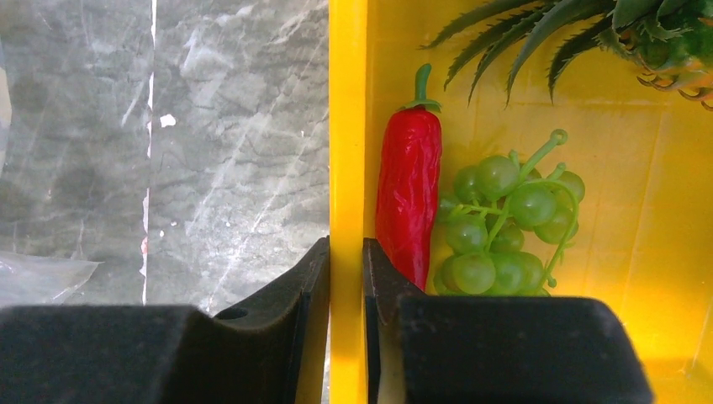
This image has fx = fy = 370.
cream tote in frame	nope
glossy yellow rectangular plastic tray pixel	(x=346, y=125)
